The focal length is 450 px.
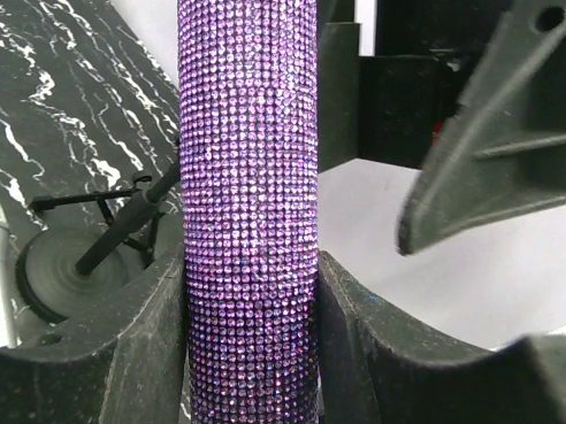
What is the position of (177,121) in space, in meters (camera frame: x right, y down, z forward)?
(-0.172, -0.149, 0.727)

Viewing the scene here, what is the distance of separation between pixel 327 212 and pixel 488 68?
62.6 cm

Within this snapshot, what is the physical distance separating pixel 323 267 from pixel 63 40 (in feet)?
2.160

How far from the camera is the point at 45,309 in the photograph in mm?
393

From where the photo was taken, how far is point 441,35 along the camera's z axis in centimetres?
19.0

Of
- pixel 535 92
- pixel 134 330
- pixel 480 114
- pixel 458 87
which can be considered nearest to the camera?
pixel 134 330

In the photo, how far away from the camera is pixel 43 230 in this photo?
0.446 m

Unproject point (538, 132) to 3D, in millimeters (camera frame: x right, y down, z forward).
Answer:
(87, -27, 157)

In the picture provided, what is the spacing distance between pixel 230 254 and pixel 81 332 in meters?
0.044

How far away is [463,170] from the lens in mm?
135

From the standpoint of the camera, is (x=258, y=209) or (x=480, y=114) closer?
(x=258, y=209)

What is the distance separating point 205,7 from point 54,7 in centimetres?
68.7

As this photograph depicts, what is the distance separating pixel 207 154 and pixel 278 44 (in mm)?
33

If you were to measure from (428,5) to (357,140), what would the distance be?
0.220 ft

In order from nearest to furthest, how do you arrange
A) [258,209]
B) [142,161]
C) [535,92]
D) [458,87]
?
[258,209] < [535,92] < [458,87] < [142,161]

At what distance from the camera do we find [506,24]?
143mm

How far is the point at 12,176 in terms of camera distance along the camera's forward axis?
1.485 ft

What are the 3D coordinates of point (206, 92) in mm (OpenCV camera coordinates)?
(-20, -31, 115)

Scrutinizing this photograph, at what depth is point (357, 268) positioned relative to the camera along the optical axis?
2.571ft

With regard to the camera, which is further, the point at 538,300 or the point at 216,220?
the point at 538,300

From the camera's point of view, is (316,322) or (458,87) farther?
(458,87)

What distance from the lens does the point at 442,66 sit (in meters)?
0.191

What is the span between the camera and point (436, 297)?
29.65 inches
